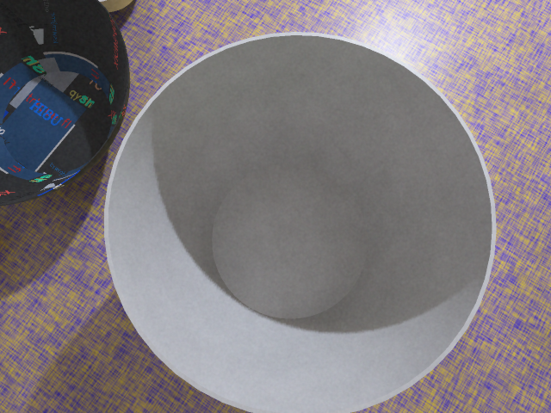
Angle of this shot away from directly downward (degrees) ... 11
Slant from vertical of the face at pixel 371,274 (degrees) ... 22
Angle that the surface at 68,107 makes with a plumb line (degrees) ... 90
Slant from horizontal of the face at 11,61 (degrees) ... 54
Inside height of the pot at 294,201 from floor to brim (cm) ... 17.2
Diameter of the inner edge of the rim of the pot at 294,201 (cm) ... 21.8
